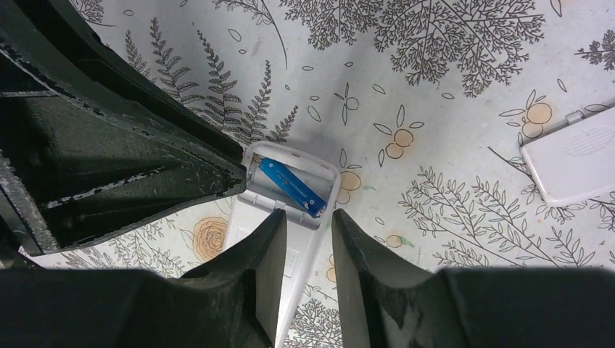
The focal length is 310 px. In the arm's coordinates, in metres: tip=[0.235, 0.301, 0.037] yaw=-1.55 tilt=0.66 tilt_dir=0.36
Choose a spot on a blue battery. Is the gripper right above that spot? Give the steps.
Blue battery: at (289, 183)
Going straight down, the gripper lands at: (314, 208)
Error right in the picture: about -0.014 m
Error up in the picture: about 0.012 m
Picture right, in the arm's axes = (cos(yaw), sin(yaw)) = (cos(-1.55), sin(-1.55)) = (0.021, -1.000)
Picture up, in the arm's axes = (-sin(yaw), cos(yaw)) = (1.000, 0.021)
Move = error right * picture right + error up * picture up = -0.014 * (0.021, -1.000) + 0.012 * (1.000, 0.021) = (0.012, 0.014) m
Goal = tip + move = (0.235, 0.301) + (0.012, 0.014) = (0.247, 0.315) m
Length of the move = sqrt(0.012^2 + 0.014^2) = 0.018 m
Lined up (within 0.02 m)? 0.018 < 0.02, so yes
